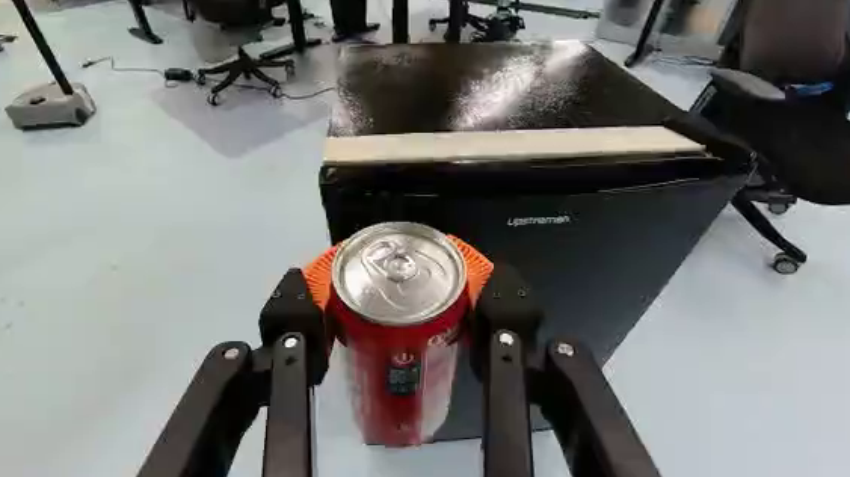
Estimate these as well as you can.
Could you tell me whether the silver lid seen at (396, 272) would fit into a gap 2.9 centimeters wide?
No
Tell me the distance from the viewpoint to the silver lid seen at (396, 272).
15.0 centimeters
